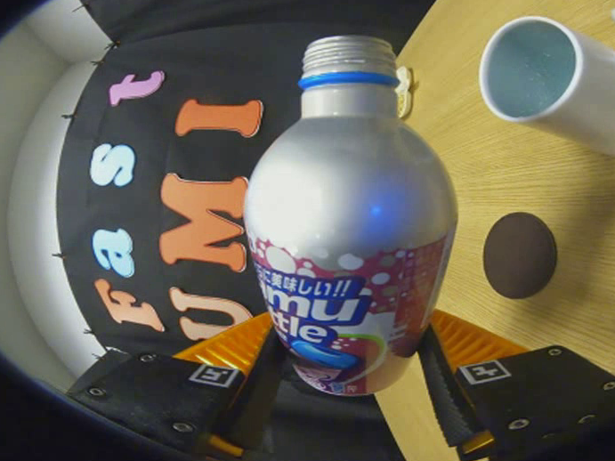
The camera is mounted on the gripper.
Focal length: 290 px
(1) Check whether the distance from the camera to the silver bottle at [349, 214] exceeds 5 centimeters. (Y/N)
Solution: Y
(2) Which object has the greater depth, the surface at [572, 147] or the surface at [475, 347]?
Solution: The surface at [572, 147]
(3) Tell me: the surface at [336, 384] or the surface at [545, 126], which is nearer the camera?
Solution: The surface at [545, 126]
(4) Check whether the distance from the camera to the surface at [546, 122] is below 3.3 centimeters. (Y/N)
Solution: N
